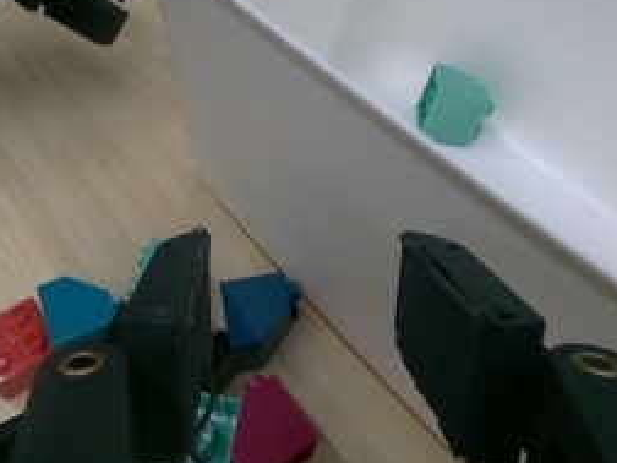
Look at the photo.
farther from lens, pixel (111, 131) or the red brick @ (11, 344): Pixel (111, 131).
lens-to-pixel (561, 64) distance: 28.3 centimetres.
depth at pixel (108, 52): 36.6 centimetres.
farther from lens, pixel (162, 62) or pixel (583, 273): Pixel (162, 62).
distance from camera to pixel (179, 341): 7.0 centimetres.
